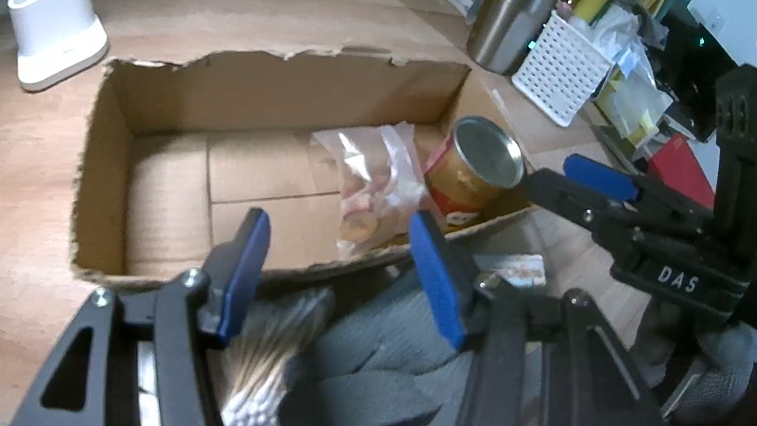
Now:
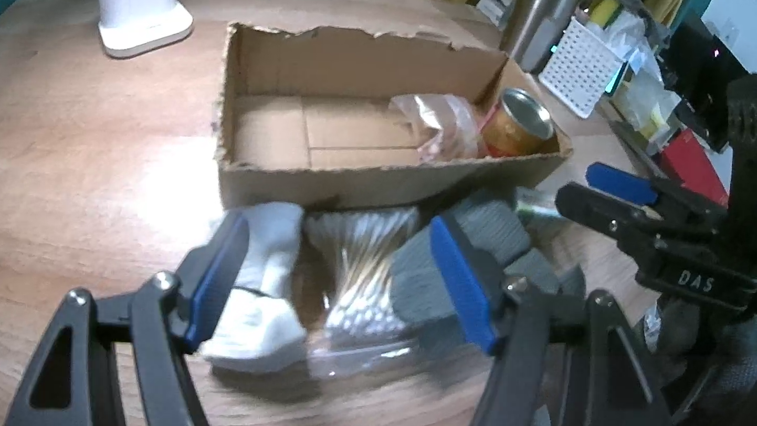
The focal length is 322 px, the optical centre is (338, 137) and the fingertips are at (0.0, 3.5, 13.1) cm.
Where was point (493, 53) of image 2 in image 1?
[451, 65]
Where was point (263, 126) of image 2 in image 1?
[158, 177]
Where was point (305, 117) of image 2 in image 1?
[210, 161]
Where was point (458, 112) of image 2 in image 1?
[395, 153]
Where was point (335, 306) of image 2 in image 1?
[225, 407]
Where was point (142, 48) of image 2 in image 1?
[54, 78]
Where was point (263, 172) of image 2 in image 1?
[110, 279]
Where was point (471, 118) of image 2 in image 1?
[412, 161]
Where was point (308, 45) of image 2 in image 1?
[203, 76]
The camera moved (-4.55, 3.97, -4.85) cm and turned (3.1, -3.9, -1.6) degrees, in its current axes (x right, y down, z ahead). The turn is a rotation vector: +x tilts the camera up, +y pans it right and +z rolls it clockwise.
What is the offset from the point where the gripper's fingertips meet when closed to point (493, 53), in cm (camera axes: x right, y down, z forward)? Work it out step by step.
Same point in image 1: (451, 65)
Lens distortion: too large to triangulate
Depth by eye ≈ 27.2 cm
Right of the camera ≈ 14.7 cm
Down from the camera ≈ -7.9 cm
Offset = (right, down, depth) − fingertips = (14.7, -7.9, 27.2) − (0.0, 3.5, 13.1) = (14.7, -11.4, 14.1) cm
Would the fingertips close on that exact spot? no
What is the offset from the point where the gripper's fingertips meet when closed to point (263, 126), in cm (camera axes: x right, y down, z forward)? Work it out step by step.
Same point in image 1: (158, 177)
Lens distortion: too large to triangulate
Depth by eye ≈ 23.5 cm
Right of the camera ≈ -5.6 cm
Down from the camera ≈ -0.9 cm
Offset = (right, down, depth) − fingertips = (-5.6, -0.9, 23.5) − (0.0, 3.5, 13.1) = (-5.6, -4.4, 10.4) cm
Would the fingertips close on that exact spot? no
